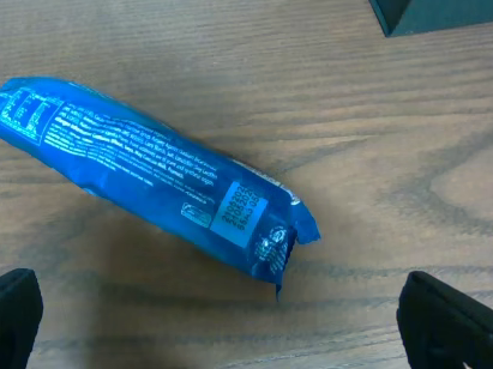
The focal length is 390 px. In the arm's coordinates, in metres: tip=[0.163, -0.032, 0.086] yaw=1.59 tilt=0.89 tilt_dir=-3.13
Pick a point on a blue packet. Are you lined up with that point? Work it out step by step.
Blue packet: pixel (211, 200)
Spot straight below the gripper: (214, 313)
Offset right in the picture ~ -0.001 m
Offset up in the picture ~ 0.043 m
Picture right, in the arm's axes = (cos(yaw), sin(yaw)) = (cos(1.59), sin(1.59)) = (-0.019, 1.000)
Picture up, in the arm's axes = (-sin(yaw), cos(yaw)) = (-1.000, -0.019)
Move = offset right * picture right + offset up * picture up = -0.001 * (-0.019, 1.000) + 0.043 * (-1.000, -0.019) = (-0.043, -0.002) m
New position = tip + move = (0.163, -0.032) + (-0.043, -0.002) = (0.120, -0.034) m
Distance to move = sqrt((-0.043)**2 + (-0.002)**2) = 0.043 m
Lined up (within 0.02 m)? 0.043 >= 0.02, so no
